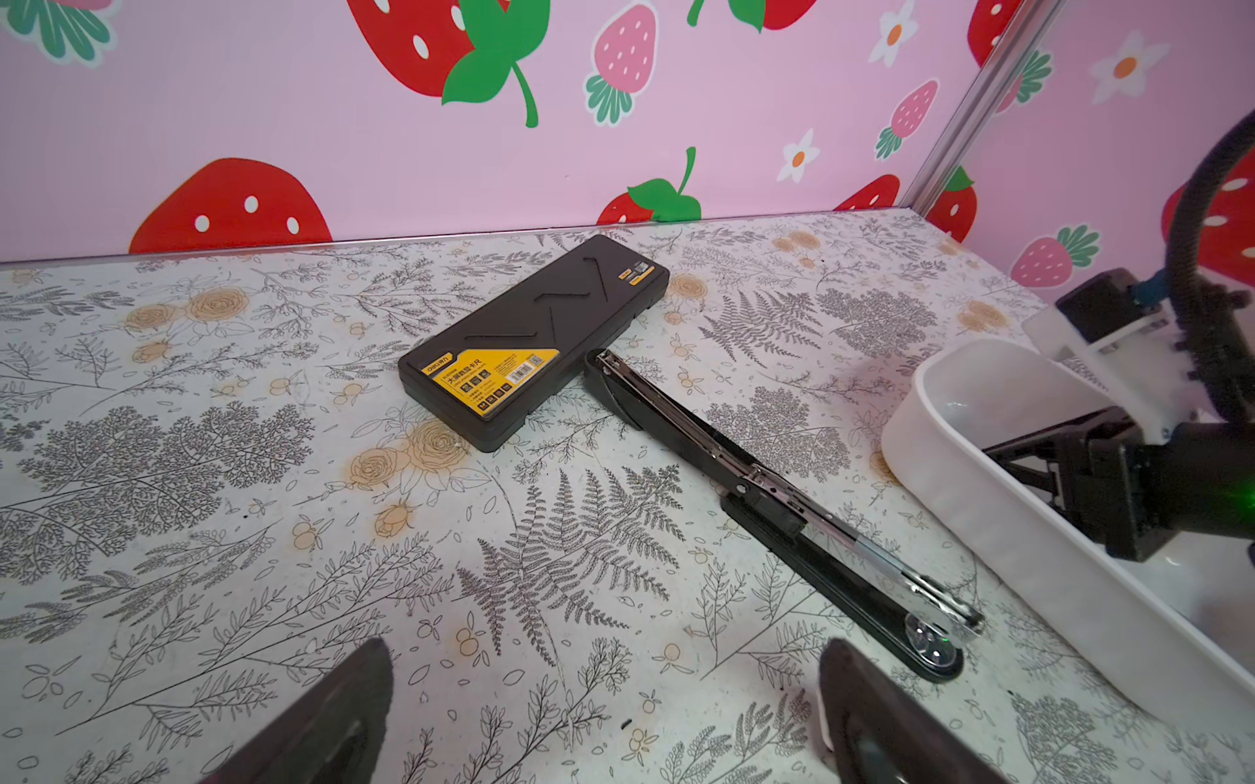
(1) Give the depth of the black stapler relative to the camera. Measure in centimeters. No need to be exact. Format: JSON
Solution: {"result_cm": 28}
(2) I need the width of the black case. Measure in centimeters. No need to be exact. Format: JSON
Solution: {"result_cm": 9}
